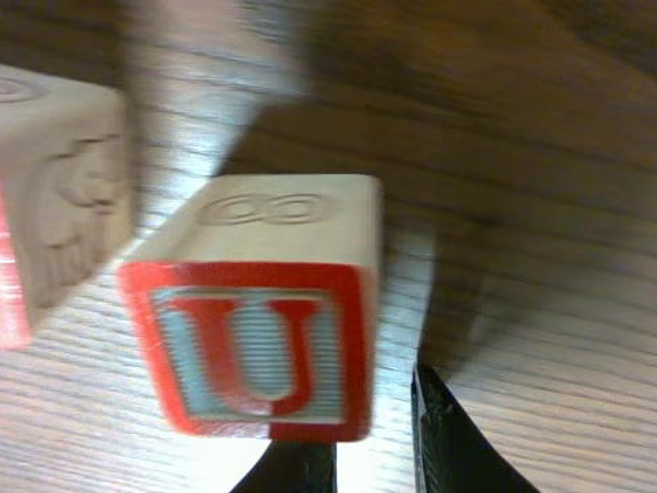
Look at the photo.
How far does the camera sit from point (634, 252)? about 7.6 centimetres
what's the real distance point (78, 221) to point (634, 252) about 9.2 centimetres
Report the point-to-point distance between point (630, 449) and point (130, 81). about 12.9 centimetres
